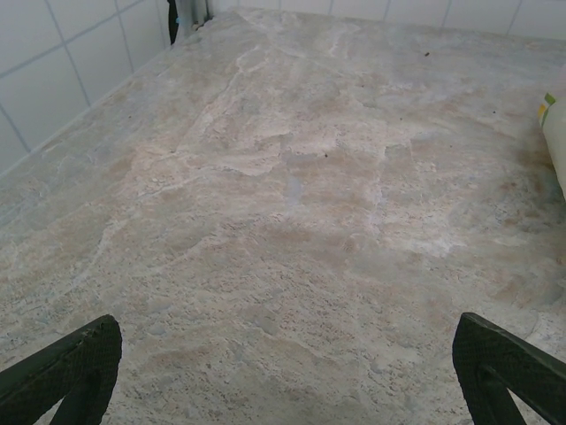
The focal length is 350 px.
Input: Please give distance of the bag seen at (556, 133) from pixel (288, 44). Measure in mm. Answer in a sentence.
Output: It comes to 270 millimeters.
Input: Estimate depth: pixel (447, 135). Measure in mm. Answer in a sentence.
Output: It's about 255 millimeters away.
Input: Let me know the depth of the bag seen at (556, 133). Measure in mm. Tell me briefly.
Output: Roughly 203 millimeters.
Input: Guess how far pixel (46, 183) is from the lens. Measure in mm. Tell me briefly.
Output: Roughly 210 millimeters from the viewpoint.
